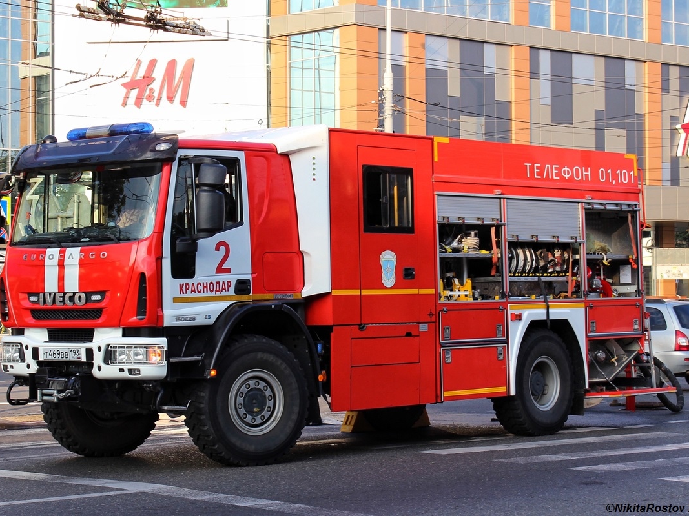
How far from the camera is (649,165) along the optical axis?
152 feet

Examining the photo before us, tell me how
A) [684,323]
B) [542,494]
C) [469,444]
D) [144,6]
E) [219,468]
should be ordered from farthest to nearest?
[144,6]
[684,323]
[469,444]
[219,468]
[542,494]

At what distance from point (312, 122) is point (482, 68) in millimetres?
7327

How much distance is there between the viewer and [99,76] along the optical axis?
1563 inches

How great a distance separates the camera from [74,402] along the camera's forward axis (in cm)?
908

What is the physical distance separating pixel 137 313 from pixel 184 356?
585 millimetres

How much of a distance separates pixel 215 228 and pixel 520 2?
36807 millimetres

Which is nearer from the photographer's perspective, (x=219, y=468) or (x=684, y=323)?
(x=219, y=468)

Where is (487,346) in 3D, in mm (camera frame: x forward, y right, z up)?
(11532, 1577, -977)

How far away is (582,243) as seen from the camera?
12770 millimetres

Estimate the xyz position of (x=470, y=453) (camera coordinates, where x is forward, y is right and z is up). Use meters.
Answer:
(10.18, 1.22, -1.90)

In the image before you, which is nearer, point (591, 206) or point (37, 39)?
point (591, 206)

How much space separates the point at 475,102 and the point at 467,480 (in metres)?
34.9

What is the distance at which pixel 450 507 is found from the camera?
23.7 ft

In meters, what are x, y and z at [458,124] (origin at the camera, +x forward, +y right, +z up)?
(41.70, 4.52, 5.33)

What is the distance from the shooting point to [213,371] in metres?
9.05

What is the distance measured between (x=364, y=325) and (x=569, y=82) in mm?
36440

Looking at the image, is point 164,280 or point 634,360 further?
point 634,360

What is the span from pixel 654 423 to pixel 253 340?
6305 mm

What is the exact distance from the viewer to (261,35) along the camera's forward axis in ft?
139

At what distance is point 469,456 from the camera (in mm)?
9917

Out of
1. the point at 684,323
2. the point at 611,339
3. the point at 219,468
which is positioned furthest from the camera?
the point at 684,323

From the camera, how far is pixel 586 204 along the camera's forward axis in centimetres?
1292
